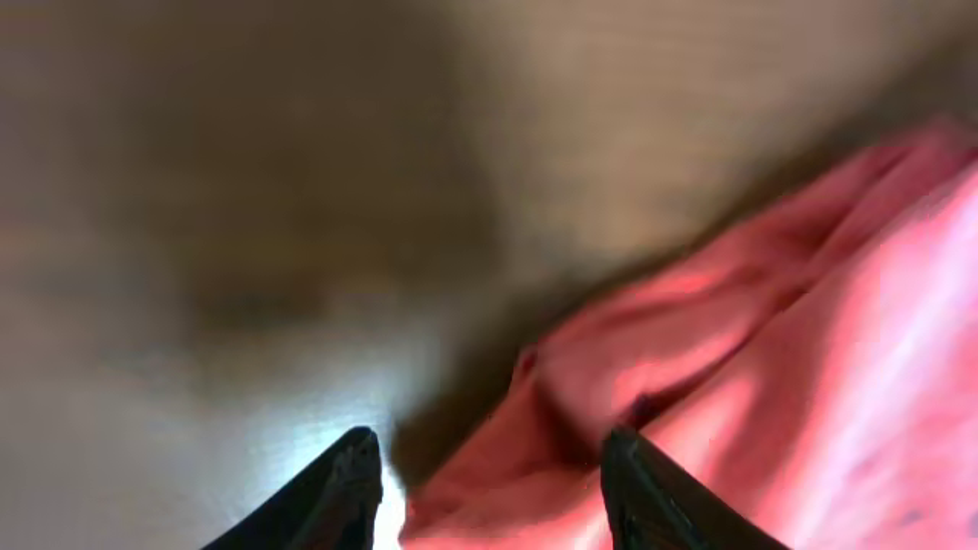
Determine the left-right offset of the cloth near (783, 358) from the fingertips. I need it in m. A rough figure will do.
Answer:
0.09 to the right
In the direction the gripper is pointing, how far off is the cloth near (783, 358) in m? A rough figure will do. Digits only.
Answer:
0.05
